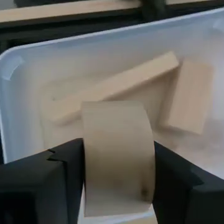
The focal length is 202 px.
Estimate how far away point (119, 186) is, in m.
0.083
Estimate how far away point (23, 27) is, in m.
0.198
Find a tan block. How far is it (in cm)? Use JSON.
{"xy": [116, 155], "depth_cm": 8.3}
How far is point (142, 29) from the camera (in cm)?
15.8
